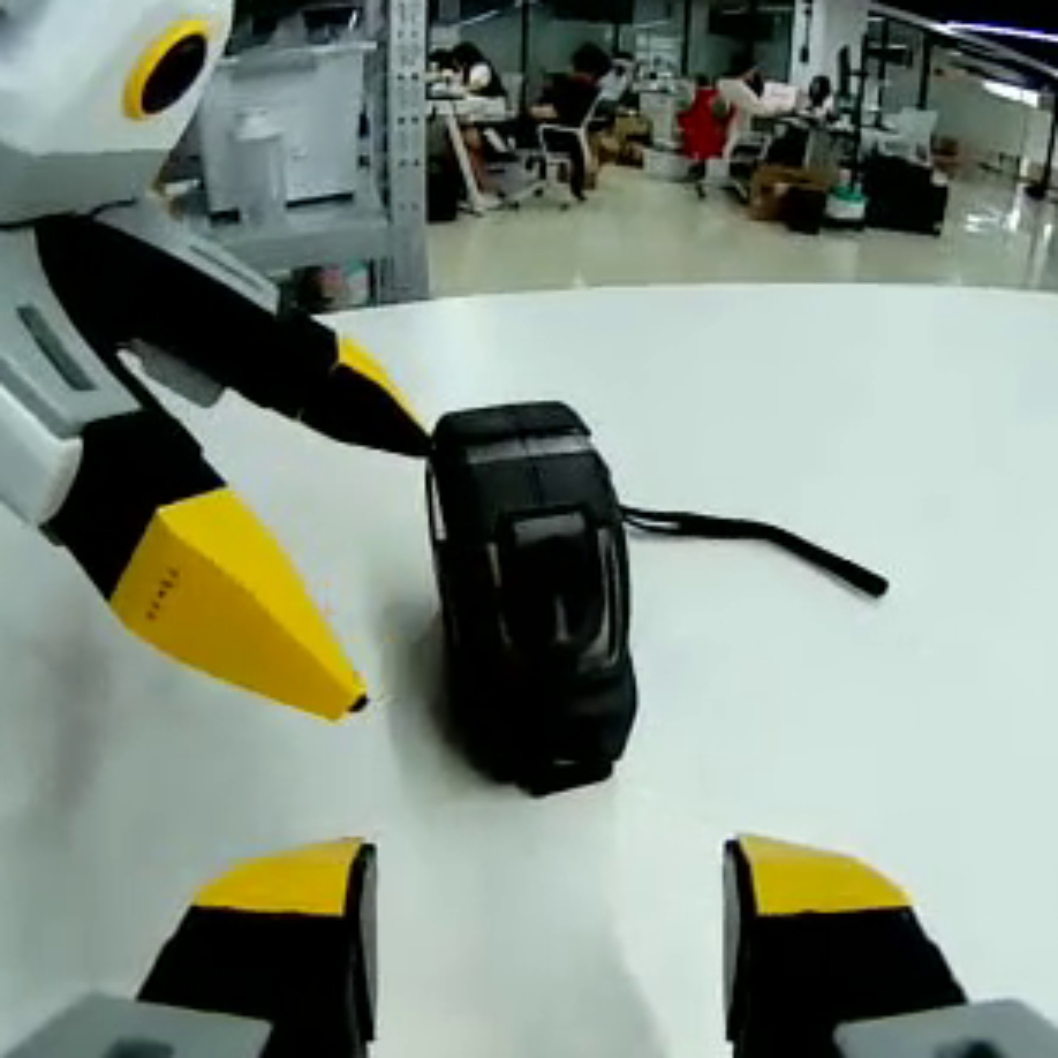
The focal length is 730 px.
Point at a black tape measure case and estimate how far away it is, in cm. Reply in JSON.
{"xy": [527, 513], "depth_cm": 17.5}
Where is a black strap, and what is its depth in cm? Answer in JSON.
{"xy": [696, 527], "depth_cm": 29.9}
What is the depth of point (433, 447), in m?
0.201
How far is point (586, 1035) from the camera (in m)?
0.136
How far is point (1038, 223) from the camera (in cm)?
456.3
